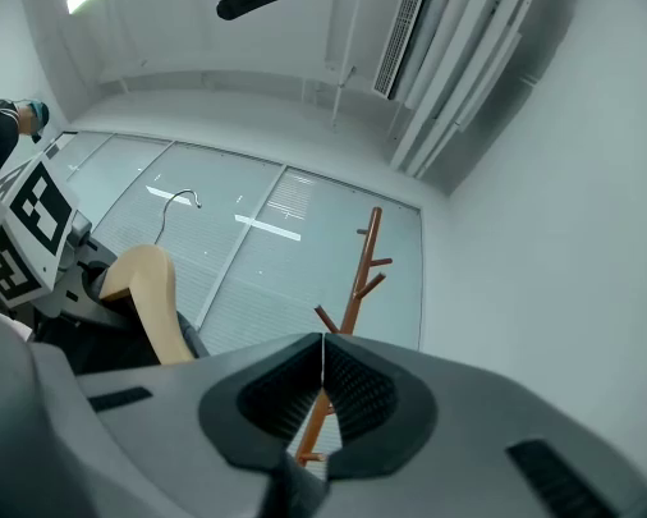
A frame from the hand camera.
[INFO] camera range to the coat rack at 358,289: 38.4 centimeters
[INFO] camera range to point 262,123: 129.3 centimeters
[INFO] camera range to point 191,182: 97.4 centimeters
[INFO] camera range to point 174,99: 130.6 centimeters
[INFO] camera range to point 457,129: 92.9 centimeters
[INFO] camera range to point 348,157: 128.3 centimeters
